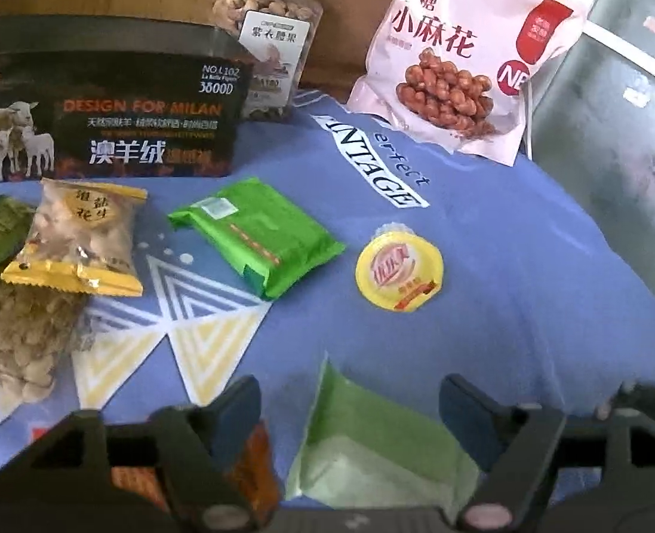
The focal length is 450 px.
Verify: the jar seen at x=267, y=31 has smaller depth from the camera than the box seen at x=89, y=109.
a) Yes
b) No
b
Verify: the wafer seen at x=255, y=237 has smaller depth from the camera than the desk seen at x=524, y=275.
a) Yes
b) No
a
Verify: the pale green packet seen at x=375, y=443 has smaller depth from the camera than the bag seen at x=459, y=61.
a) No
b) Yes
b
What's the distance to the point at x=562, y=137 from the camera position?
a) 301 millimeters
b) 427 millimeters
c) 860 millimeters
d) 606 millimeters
d
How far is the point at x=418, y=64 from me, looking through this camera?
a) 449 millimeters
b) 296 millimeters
a
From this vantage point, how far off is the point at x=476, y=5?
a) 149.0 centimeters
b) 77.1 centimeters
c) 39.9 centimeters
c
